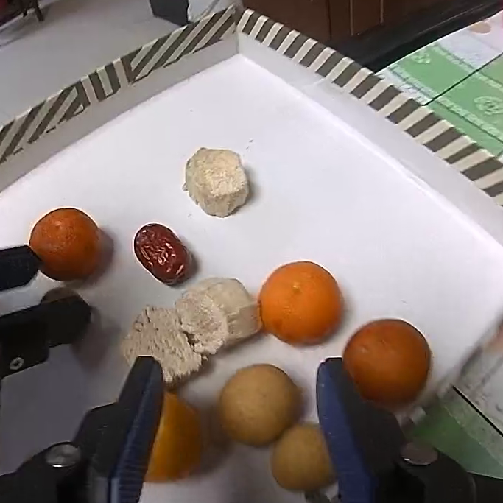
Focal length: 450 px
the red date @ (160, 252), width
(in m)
0.018

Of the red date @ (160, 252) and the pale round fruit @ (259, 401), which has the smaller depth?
pale round fruit

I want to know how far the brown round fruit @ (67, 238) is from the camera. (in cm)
17.9

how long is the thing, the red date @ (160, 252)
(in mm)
28

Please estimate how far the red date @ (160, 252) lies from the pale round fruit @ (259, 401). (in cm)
7.5

